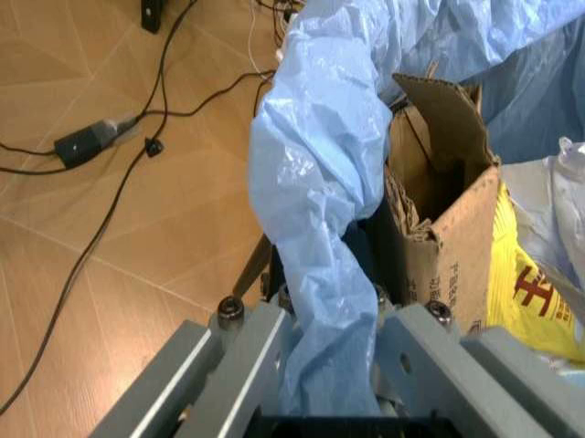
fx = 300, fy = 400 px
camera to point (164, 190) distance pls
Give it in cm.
82.8 cm
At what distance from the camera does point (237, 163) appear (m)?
0.949 m
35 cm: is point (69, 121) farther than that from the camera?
Yes
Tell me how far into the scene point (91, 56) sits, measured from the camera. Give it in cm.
90.5 cm
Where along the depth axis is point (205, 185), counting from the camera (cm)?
88.5 cm
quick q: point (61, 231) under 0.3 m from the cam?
No
